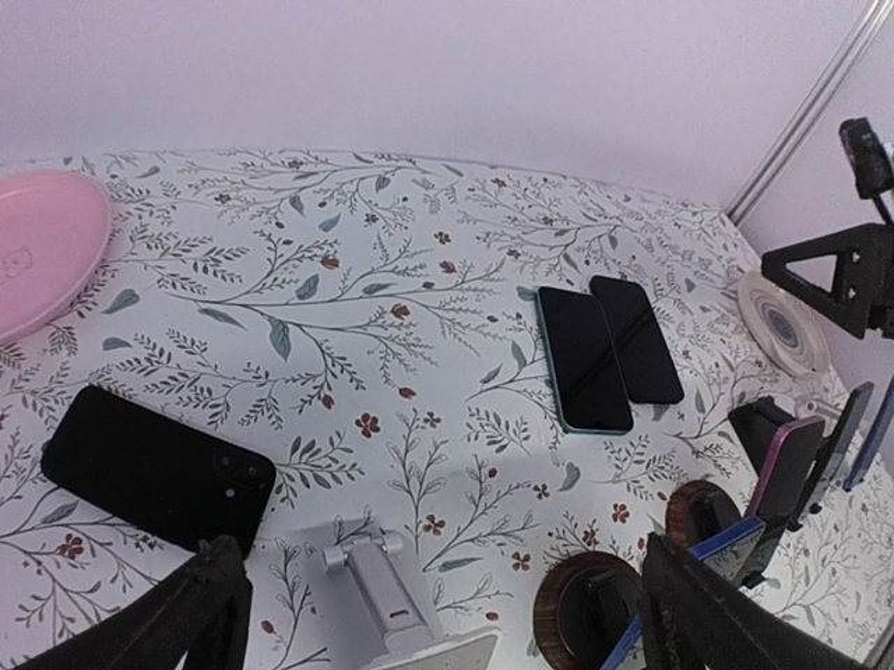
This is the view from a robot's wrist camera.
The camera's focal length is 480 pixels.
From the fingertips, the distance to the black phone near column 185, row 485 comes to 21.4 cm.
Depth-wise, along the approach, the pink plate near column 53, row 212 lies in front of the fingers by 26.7 cm.
With respect to the fingers, the pink plate is located on the left.
